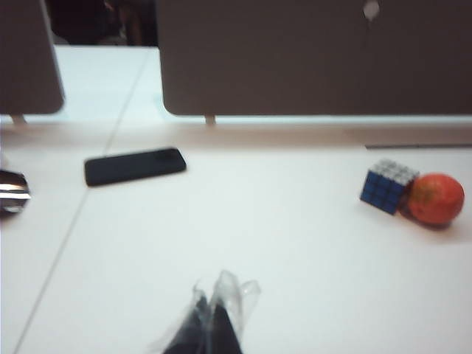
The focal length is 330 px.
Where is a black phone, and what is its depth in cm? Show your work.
Location: (107, 169)
Edges: (85, 173), (183, 159)
Size in the image = √((183 - 85)² + (173 - 159)²) = 99 px
Physical size ≈ 16.0 cm
Depth = focal length × physical size / size in the image = 330 × 16.0 / 99 = 53.3 cm
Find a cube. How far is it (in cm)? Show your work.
Location: (389, 178)
Edges: (376, 207), (397, 164)
Size in the image = √((397 - 376)² + (207 - 164)²) = 48 px
Physical size ≈ 7.4 cm
Depth = focal length × physical size / size in the image = 330 × 7.4 / 48 = 50.9 cm
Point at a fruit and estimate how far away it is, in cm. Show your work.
Location: (436, 195)
Edges: (430, 224), (442, 174)
Size in the image = √((442 - 430)² + (224 - 174)²) = 51 px
Physical size ≈ 7.3 cm
Depth = focal length × physical size / size in the image = 330 × 7.3 / 51 = 47.2 cm
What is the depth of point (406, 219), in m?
0.505
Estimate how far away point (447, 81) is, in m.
0.768
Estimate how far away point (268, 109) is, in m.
0.751
